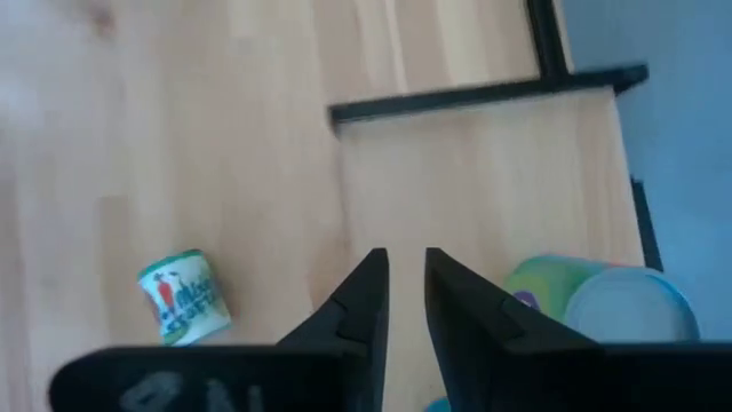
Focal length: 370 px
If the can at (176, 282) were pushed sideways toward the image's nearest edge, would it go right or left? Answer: Left.
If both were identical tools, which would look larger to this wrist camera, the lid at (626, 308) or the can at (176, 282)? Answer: The lid.
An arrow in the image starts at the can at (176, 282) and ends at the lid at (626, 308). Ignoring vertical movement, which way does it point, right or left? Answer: Right.
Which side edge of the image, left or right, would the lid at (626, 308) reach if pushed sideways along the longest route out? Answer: Left.
